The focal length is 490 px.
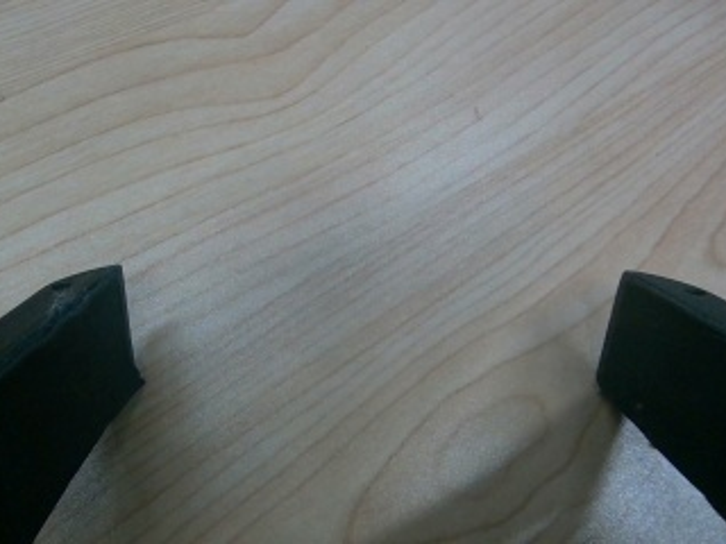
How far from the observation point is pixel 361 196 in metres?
0.115

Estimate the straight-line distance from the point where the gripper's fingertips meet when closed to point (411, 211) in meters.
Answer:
0.024

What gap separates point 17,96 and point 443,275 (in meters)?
0.118

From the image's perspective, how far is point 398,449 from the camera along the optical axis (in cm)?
9.2

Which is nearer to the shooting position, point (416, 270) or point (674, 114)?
point (416, 270)

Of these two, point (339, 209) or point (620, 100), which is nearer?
point (339, 209)

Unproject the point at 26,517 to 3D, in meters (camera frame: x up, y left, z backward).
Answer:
(-0.031, 0.043, -0.059)

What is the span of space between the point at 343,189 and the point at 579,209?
0.180 feet

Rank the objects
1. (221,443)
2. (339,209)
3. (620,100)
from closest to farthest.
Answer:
(221,443) → (339,209) → (620,100)

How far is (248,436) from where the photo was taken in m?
0.091

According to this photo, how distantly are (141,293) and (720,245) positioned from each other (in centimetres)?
12.8

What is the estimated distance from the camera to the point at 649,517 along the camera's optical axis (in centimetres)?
9.1

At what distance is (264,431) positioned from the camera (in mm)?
91

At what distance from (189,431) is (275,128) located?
0.243ft

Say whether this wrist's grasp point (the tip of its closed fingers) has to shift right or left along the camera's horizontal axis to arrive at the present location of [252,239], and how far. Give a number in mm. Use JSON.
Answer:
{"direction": "left", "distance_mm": 24}

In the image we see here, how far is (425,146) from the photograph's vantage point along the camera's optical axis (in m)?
0.123

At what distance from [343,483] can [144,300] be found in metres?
0.055

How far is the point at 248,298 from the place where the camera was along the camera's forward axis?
0.102 metres

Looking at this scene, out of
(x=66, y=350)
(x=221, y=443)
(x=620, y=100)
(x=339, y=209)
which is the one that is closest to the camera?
(x=66, y=350)

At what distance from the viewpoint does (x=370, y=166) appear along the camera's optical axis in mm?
119

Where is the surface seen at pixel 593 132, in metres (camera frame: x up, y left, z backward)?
(0.035, -0.057, -0.129)

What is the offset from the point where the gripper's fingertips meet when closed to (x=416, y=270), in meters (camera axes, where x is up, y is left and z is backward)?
(0.008, -0.012, 0.006)

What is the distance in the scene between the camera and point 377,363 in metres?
0.099

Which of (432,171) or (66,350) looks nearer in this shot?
(66,350)

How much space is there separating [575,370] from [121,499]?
0.089m

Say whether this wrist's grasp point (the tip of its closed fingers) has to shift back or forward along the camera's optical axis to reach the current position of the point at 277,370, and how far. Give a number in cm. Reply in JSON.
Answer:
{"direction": "back", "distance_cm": 1.7}

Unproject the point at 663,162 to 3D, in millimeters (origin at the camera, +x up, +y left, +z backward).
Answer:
(27, -73, -126)
